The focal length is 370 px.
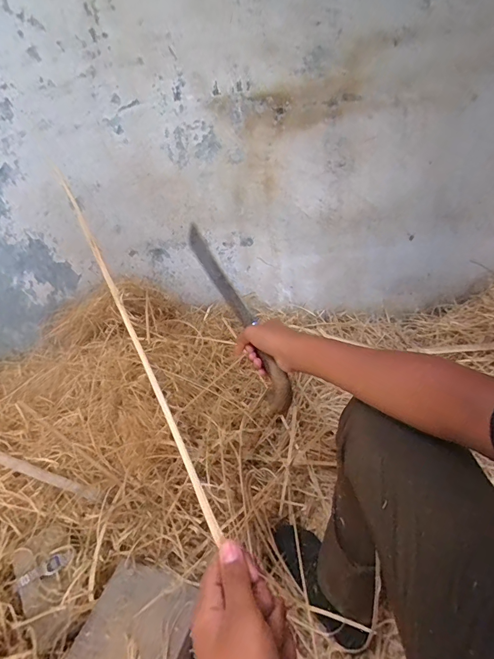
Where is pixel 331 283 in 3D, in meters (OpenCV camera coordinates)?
(0.277, -0.152, 1.202)

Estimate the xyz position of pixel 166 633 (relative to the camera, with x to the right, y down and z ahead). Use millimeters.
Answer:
(-129, 485, 585)

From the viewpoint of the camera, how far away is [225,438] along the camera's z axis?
2.672 feet

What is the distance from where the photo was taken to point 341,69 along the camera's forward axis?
81.6 centimetres

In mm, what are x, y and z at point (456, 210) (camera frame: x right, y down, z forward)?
(606, -345, 1065)

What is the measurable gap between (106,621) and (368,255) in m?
1.08

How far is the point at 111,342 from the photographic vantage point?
1083mm

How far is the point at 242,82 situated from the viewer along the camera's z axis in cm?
85.0

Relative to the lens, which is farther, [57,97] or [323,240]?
[323,240]

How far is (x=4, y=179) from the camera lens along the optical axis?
98.6 cm

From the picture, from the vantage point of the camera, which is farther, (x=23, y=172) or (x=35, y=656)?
(x=23, y=172)

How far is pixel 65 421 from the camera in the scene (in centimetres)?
99.6

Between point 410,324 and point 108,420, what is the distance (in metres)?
0.96

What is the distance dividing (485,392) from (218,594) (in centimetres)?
30.8

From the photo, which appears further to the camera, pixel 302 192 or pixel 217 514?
pixel 302 192

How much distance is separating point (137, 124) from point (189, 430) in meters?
0.76

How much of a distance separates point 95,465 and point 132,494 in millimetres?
136

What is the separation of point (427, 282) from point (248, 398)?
2.336 ft

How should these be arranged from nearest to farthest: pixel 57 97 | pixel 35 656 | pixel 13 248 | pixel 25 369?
pixel 35 656 → pixel 57 97 → pixel 13 248 → pixel 25 369

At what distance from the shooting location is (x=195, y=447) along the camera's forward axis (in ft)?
2.85

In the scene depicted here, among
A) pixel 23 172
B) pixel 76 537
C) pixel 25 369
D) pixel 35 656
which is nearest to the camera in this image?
pixel 35 656

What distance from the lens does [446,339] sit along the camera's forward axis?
3.629 ft

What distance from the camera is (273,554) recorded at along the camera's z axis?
0.70 m
